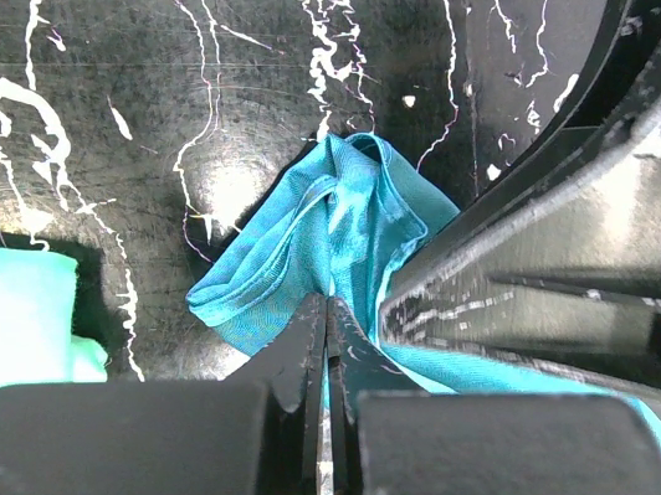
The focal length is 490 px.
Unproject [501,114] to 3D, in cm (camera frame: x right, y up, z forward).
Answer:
(7.1, 5.5, 19.9)

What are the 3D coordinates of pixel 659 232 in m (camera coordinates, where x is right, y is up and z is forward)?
(0.078, 0.004, 0.113)

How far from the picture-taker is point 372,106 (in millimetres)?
179

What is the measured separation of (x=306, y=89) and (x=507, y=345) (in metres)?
0.107

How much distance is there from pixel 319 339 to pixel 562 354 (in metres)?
0.069

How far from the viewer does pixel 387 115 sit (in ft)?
0.597

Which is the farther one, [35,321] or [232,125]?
[232,125]

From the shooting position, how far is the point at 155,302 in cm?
16.4

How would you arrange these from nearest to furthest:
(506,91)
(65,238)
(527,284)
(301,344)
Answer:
(301,344)
(527,284)
(65,238)
(506,91)

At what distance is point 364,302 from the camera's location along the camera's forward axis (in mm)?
160

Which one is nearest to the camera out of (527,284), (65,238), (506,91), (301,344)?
(301,344)

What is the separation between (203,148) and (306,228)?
0.045m

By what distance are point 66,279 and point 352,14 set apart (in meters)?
0.128

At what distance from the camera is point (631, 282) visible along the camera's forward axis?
0.385ft

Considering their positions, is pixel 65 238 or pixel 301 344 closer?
pixel 301 344

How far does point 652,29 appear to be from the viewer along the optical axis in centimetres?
13.4

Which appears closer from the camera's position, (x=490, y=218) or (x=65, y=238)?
(x=490, y=218)

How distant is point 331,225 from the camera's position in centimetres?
15.4

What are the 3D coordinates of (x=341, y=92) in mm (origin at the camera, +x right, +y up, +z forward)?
(4, 56, 174)

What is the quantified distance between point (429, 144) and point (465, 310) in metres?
0.083

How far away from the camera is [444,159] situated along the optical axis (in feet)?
0.633

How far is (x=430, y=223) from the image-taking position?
17.4cm

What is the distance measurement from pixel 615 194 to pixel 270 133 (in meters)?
0.108
